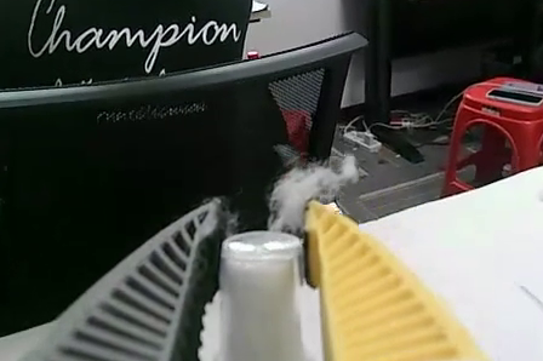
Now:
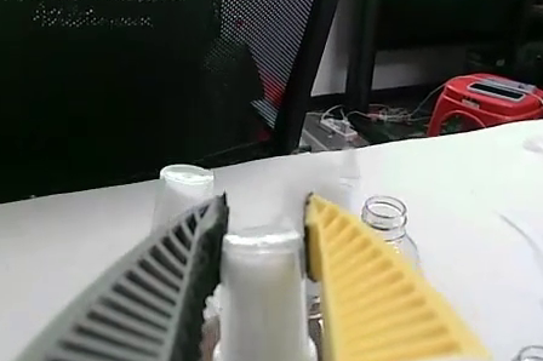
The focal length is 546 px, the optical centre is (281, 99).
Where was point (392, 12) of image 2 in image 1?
[403, 21]
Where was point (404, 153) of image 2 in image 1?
[424, 219]
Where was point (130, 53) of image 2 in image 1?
[159, 154]
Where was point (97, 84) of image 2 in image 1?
[132, 182]
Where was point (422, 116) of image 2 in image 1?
[445, 119]
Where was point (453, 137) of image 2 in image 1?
[471, 195]
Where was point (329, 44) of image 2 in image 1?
hidden
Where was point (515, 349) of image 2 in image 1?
out of view
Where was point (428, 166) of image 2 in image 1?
[449, 233]
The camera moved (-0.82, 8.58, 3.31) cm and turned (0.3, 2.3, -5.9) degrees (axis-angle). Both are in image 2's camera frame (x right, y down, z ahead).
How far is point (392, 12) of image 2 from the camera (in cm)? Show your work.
In image 1: (403, 21)
Lens distortion: small
With the camera's turn undone = (403, 21) rotated by (-0.3, -2.3, 5.9) degrees = (387, 36)
Parallax in y = 36 - 12 = 24 px
Pixels from centre = 36 - 99 = -63 px
Depth = (focal length * move down - pixels from centre * move ahead) / parallax = (546 * 8.58 - (-63) * 3.31) / 24 = (4684.68 - (-208.53)) / 24 = 4893.21 / 24 = 203.9 cm
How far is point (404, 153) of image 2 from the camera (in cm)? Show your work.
In image 1: (424, 219)
Lens distortion: small
With the camera's turn undone = (424, 219) rotated by (-0.3, -2.3, 5.9) degrees = (388, 234)
Parallax in y = 234 - 153 = 81 px
Pixels from centre = 234 - 99 = 135 px
Depth = (focal length * move down - pixels from centre * move ahead) / parallax = (546 * 8.58 - 135 * 3.31) / 81 = (4684.68 - 446.85) / 81 = 4237.83 / 81 = 52.3 cm
